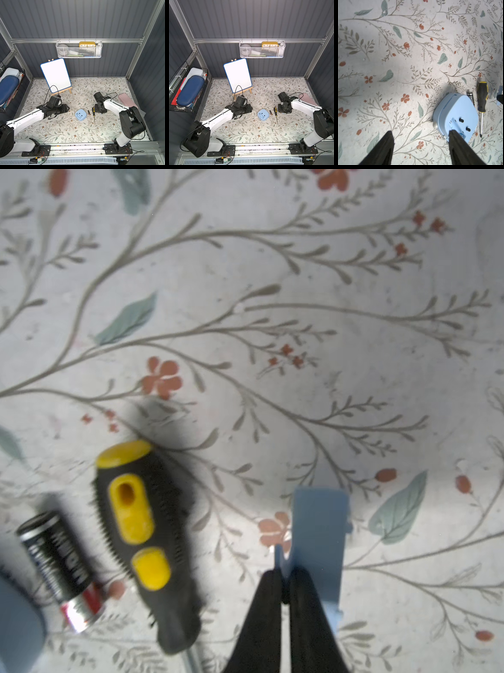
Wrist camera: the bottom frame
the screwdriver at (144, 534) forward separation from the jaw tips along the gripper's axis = 0.9 cm
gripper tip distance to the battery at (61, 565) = 9.7 cm
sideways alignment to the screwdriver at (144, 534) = Left by 5.0 cm
